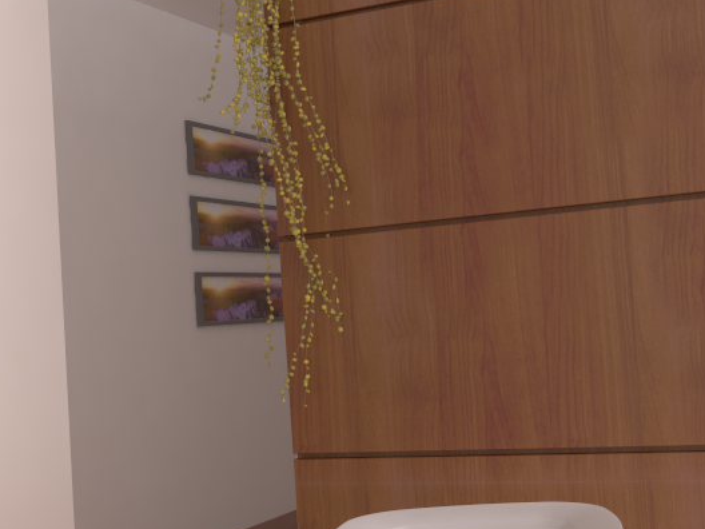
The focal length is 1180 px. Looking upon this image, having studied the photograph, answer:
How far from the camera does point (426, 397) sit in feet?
6.81

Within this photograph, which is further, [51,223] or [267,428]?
[267,428]

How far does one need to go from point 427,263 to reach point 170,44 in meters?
3.57

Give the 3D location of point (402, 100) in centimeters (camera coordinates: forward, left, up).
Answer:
(210, -9, 29)

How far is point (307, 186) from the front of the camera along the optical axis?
2.18 meters

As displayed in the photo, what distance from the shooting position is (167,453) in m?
5.09

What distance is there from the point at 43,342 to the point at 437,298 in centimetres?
284

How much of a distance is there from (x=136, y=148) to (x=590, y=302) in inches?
135

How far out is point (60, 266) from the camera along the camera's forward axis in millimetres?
4540

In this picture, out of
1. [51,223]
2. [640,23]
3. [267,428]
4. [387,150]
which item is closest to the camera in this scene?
[640,23]

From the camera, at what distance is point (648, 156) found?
1.92 meters

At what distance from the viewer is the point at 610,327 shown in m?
1.94

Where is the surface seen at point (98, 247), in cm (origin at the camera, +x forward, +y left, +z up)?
(476, 102, 7)

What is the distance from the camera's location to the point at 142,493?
16.1ft

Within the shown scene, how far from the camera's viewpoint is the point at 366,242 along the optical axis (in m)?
2.13

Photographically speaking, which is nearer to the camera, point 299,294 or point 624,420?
point 624,420

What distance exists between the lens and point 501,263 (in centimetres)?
202

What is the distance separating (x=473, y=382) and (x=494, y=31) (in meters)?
0.61

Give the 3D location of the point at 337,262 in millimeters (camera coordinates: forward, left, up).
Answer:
(2152, 28, 4)

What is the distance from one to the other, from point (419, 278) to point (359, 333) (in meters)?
0.15

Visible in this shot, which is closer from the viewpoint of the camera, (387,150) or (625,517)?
(625,517)

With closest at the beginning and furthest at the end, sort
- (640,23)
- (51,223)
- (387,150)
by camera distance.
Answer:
1. (640,23)
2. (387,150)
3. (51,223)

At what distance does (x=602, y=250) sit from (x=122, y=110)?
339 cm
